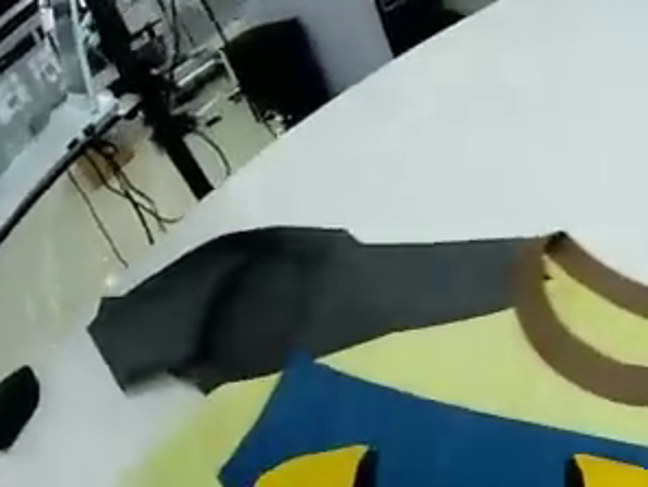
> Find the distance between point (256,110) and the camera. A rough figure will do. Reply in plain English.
Point (256,110) lies at roughly 2688 millimetres from the camera.
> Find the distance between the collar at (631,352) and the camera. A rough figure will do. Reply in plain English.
The collar at (631,352) lies at roughly 170 millimetres from the camera.
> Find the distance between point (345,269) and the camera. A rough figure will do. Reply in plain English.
Point (345,269) lies at roughly 299 millimetres from the camera.
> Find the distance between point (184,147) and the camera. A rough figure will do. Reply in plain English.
Point (184,147) lies at roughly 713 millimetres from the camera.
